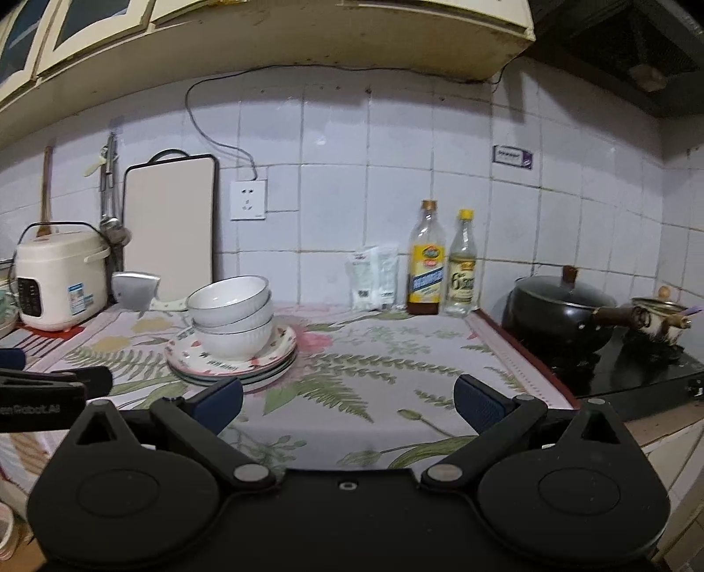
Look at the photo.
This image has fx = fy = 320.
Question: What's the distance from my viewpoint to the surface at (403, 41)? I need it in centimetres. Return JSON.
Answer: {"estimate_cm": 46.9}

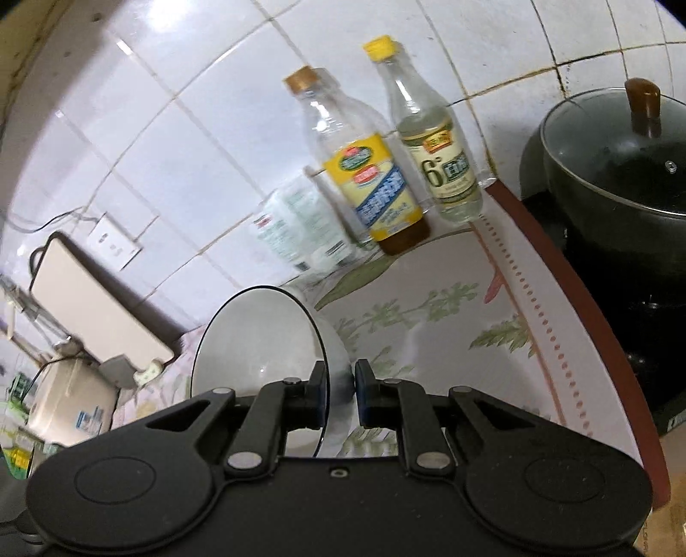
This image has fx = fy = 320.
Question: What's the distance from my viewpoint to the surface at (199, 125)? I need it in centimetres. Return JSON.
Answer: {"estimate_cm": 33.1}

